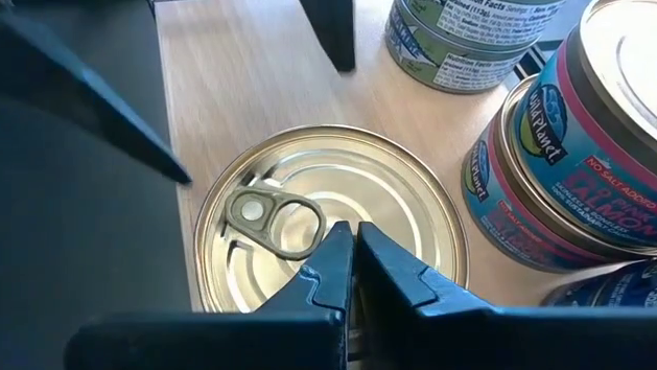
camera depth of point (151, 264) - 14.2 centimetres
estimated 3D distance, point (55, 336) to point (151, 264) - 4.0 centimetres
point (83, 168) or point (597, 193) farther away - Point (83, 168)
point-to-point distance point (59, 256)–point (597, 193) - 20.1 centimetres
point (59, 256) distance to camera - 13.8 centimetres
